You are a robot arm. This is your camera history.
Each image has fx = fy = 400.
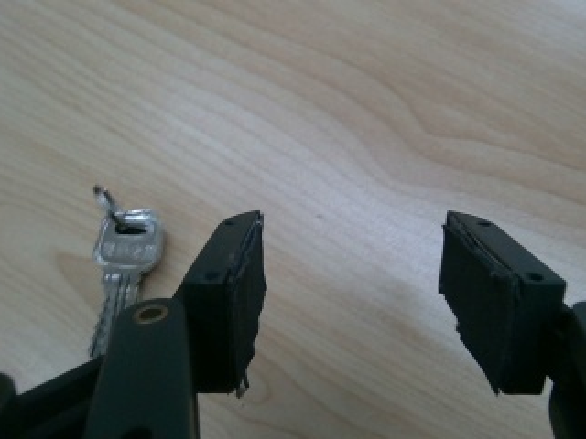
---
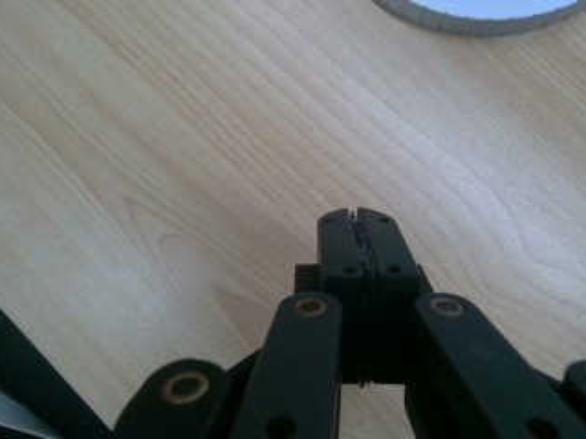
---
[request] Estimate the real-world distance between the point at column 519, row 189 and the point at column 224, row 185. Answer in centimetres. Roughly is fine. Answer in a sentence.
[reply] As the crow flies, the point at column 519, row 189 to the point at column 224, row 185 is 15 cm.
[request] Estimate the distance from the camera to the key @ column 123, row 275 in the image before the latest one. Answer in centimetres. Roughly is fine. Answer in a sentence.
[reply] The key @ column 123, row 275 in the image before the latest one lies at roughly 15 cm from the camera.
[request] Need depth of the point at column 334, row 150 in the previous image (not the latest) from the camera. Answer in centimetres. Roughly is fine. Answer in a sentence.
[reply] The point at column 334, row 150 in the previous image (not the latest) has a depth from the camera of 16 cm.
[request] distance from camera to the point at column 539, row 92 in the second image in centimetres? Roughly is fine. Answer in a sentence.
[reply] Seen from the camera, the point at column 539, row 92 in the second image lies at a depth of 19 cm.
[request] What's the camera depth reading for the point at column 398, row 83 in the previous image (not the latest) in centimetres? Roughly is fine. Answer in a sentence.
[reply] The range from the camera to the point at column 398, row 83 in the previous image (not the latest) is 17 cm.
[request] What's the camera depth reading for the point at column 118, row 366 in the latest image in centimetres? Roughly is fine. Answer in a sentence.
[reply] The point at column 118, row 366 in the latest image appears at a camera distance of 23 cm.
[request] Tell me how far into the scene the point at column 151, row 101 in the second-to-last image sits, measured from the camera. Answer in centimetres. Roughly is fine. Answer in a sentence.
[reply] The point at column 151, row 101 in the second-to-last image sits 18 cm from the camera.
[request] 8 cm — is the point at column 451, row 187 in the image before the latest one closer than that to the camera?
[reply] No.
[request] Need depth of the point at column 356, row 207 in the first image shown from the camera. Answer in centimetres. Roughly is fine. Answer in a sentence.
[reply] The distance between the lens and the point at column 356, row 207 in the first image shown is 16 cm.
